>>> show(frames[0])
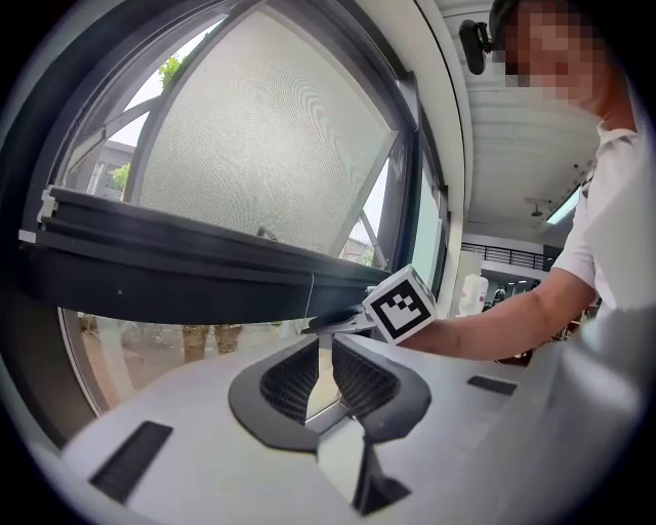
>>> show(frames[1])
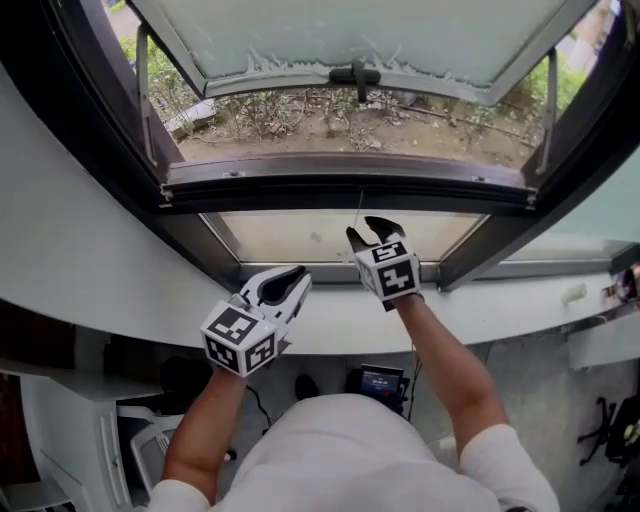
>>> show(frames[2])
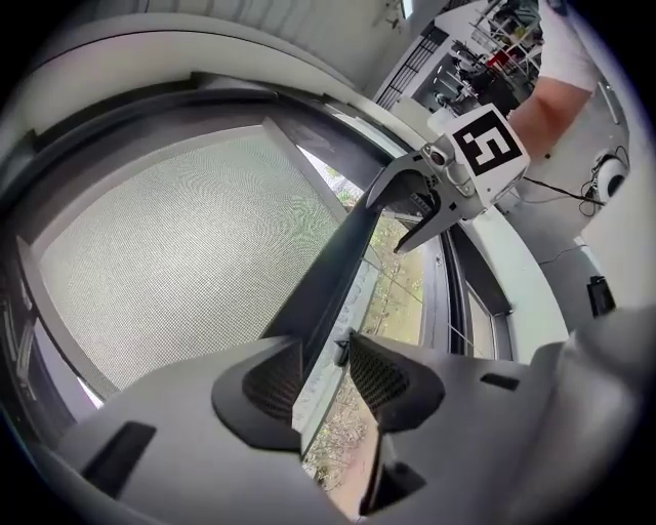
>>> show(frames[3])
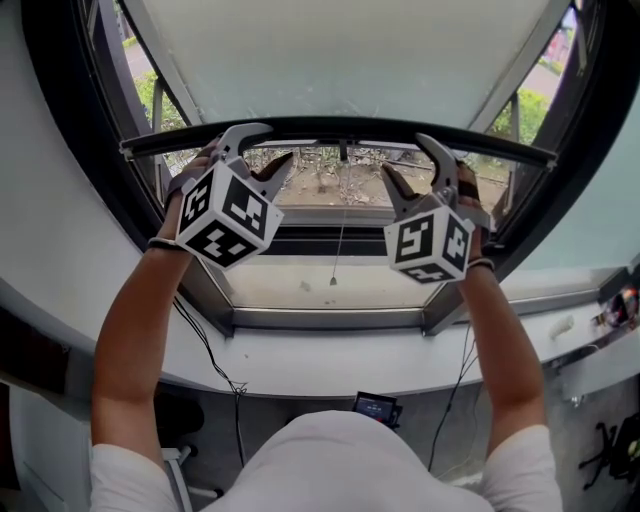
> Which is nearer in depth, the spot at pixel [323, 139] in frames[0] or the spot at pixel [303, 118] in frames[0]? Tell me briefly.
That would be the spot at pixel [303, 118] in frames[0].
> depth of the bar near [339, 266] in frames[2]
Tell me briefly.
6.0 inches, roughly.
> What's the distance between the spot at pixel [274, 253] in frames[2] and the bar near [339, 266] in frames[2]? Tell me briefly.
Best guess: 11.3 inches.
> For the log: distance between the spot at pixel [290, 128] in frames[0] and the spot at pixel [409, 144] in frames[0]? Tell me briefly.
Roughly 22.1 inches.
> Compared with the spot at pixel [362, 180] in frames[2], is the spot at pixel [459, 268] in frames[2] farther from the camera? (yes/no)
no
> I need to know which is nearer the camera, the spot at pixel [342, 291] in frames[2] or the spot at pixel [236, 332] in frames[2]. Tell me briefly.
The spot at pixel [342, 291] in frames[2] is the nearer one.
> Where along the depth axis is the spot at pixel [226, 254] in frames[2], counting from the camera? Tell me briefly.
Close to 12.2 inches.
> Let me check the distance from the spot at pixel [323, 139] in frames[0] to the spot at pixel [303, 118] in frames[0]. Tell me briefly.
Looks like 4.2 inches.
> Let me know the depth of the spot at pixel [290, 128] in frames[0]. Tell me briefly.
15.9 inches.
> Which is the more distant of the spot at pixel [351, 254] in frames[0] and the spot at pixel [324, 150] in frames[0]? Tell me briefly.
The spot at pixel [351, 254] in frames[0] is the farther one.
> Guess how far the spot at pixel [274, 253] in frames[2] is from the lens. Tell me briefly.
I'd say 15.5 inches.
